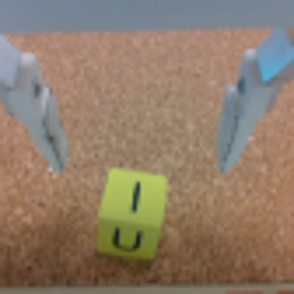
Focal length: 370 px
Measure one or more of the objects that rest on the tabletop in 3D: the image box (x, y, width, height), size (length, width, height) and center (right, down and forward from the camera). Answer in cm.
1. yellow cube: [98, 168, 70, 91], [3.5, 3.4, 3.7], [-0.8, 4.0, 21.1] cm

